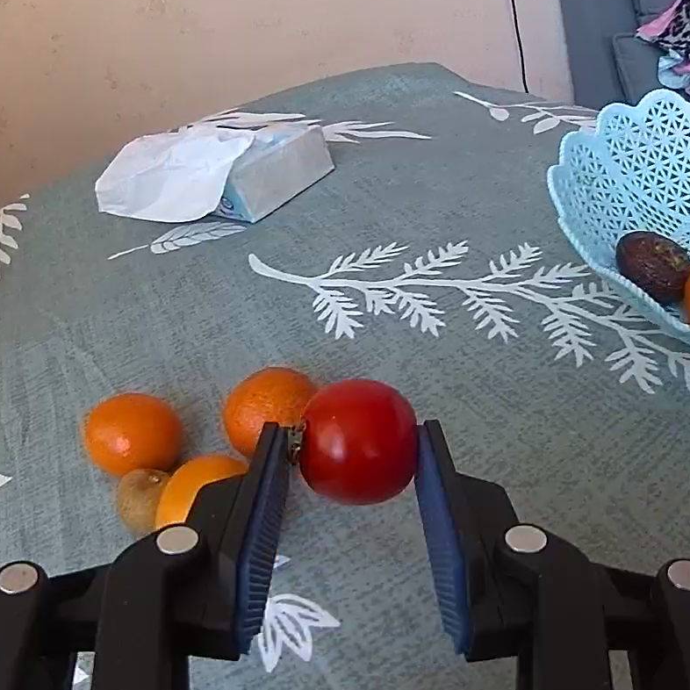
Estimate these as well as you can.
Input: A shout from the camera bounces off each object. Which of the orange at (270, 395) or the red tomato at (358, 450) sends its echo back slower?
Output: The orange.
Input: A rope from the camera is just long enough to reach the red tomato at (358, 450). Would it reach the orange at (270, 395) too?
Output: No.
